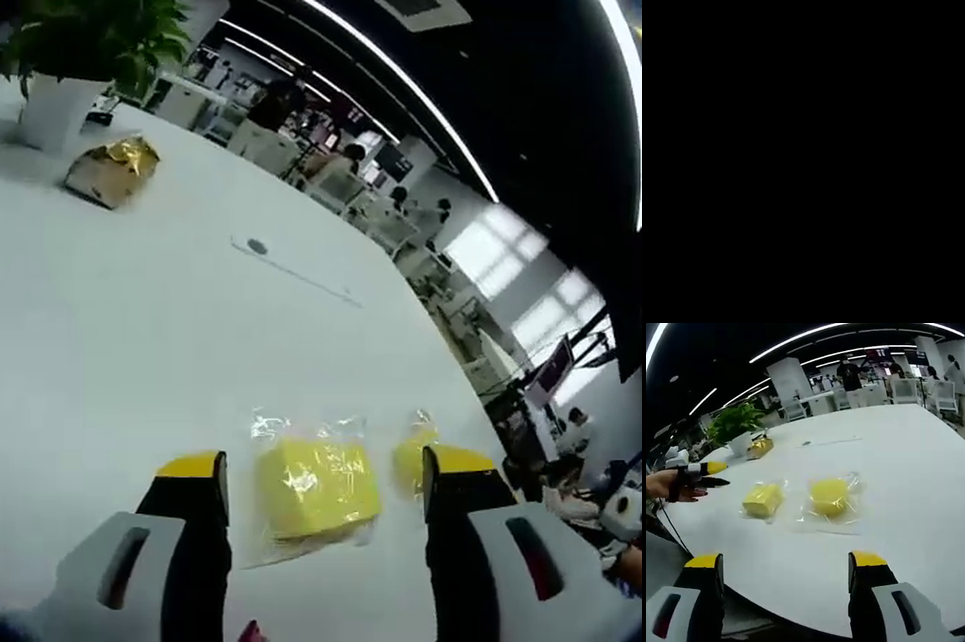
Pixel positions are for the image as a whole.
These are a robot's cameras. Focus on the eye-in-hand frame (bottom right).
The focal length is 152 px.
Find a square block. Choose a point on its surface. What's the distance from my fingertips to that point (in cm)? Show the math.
Where the fingertips would meet: at (797, 551), depth ≈ 12.8 cm
Square block: at (761, 499), depth ≈ 35.8 cm
Forward = object depth - fingertip depth = 35.8 - 12.8 = 23.0 cm
Right of the fingertips ≈ -6.6 cm
Down from the fingertips ≈ -3.1 cm
Distance = √(forward² + right² + down²) = √(23.0² + (-6.6)² + (-3.1)²) = 24.1 cm
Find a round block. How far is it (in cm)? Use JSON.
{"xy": [829, 496], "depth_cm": 28.1}
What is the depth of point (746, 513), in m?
0.414
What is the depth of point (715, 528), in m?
0.416
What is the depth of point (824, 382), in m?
4.307
